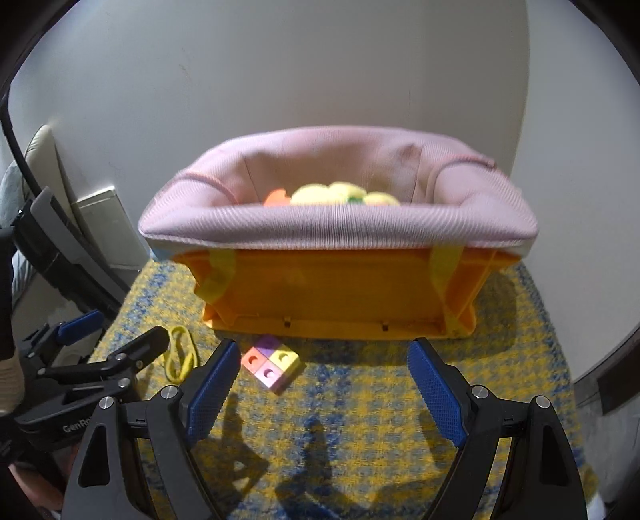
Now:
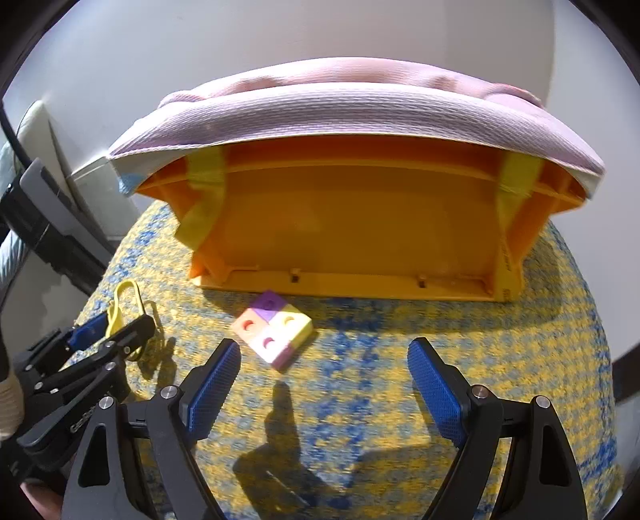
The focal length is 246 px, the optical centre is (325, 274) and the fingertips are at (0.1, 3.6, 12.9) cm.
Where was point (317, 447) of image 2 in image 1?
[304, 448]
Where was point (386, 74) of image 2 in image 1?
[361, 144]
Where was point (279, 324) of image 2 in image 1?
[276, 359]
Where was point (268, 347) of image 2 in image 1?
[268, 376]
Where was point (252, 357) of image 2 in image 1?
[255, 382]
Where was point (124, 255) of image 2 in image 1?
[140, 294]
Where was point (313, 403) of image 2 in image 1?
[301, 416]
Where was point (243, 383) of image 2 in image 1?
[249, 402]
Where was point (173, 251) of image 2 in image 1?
[186, 295]
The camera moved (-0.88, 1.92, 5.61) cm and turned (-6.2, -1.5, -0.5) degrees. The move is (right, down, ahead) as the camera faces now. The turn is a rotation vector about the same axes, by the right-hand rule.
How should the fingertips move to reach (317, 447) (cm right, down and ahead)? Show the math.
In image 1: (304, 448)
Lens distortion: too large to triangulate
Depth: about 12.0 cm
Right of the camera: about -0.5 cm
Down from the camera: about 10.3 cm
Offset = (right, down, depth) - fingertips = (-0.5, 10.3, 12.0) - (0.1, 3.6, 12.9) = (-0.6, 6.7, -0.9) cm
Is that point where the fingertips would close? no
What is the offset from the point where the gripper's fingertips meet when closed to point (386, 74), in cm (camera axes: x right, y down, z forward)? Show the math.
In image 1: (361, 144)
Lens distortion: too large to triangulate
Depth: about 16.5 cm
Right of the camera: about 5.6 cm
Down from the camera: about -18.5 cm
Offset = (right, down, depth) - fingertips = (5.6, -18.5, 16.5) - (0.1, 3.6, 12.9) = (5.5, -22.1, 3.6) cm
Is that point where the fingertips would close? no
